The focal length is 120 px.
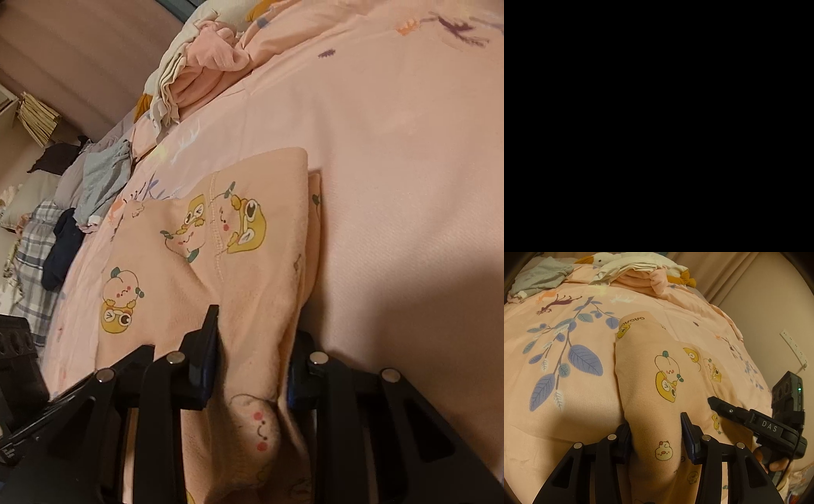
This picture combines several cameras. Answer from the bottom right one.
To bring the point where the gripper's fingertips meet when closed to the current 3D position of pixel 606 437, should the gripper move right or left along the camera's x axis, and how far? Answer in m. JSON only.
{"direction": "left", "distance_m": 0.037}

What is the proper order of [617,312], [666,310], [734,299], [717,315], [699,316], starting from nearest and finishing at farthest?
[617,312]
[666,310]
[699,316]
[717,315]
[734,299]

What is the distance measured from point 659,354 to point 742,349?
0.736 m

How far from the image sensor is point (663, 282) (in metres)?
0.314

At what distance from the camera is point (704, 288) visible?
0.998 metres

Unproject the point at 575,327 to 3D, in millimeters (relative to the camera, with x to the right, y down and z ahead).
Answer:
(-127, -88, 136)

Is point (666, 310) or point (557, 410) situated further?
point (666, 310)

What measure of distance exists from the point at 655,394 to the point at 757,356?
135.3cm

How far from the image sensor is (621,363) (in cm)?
11.7

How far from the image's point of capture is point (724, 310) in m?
1.184

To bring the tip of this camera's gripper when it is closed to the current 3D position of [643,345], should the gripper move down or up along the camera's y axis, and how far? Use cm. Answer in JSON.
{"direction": "up", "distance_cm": 7.3}

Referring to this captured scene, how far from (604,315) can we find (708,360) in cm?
21.1

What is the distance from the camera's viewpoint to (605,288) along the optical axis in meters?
0.260

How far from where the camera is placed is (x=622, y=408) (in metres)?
0.110

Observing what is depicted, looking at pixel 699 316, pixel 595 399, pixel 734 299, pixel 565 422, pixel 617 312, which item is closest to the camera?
pixel 565 422

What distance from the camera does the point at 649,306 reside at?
293 millimetres

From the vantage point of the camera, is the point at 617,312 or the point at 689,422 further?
the point at 617,312

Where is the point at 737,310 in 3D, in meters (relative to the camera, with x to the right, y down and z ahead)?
(0.969, -0.917, 1.020)

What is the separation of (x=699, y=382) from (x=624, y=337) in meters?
0.109

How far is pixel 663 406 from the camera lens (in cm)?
9.3

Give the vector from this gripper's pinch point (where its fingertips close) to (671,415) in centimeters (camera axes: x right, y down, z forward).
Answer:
(1.1, -1.1, -3.7)

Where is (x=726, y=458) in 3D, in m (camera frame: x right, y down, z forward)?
(0.046, 0.049, 0.060)

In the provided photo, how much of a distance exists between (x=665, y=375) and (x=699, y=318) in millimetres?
493

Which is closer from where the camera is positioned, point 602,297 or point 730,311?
point 602,297

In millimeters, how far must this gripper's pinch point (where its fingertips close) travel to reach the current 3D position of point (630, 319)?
122

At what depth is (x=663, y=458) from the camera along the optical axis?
7.5 centimetres

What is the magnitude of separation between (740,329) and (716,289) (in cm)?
59.7
